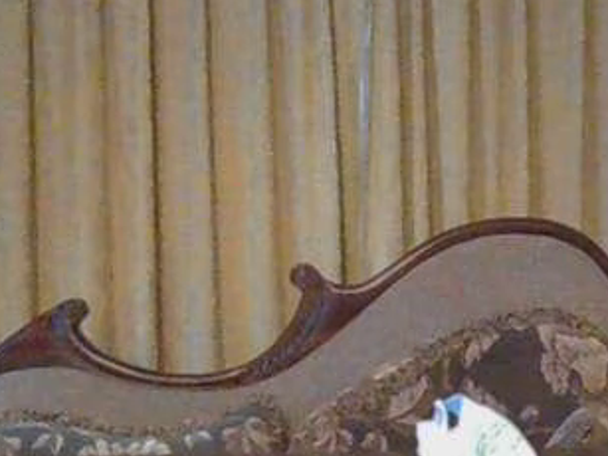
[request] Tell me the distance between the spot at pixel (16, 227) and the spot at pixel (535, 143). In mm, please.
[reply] 1606 mm
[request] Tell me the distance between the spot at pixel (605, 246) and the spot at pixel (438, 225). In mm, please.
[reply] 536 mm
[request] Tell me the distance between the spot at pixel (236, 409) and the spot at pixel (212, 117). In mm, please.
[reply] 1059 mm
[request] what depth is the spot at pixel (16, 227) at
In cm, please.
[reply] 249.4 cm
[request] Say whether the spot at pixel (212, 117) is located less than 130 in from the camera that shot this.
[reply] yes
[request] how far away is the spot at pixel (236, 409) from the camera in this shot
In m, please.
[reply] 1.695 m
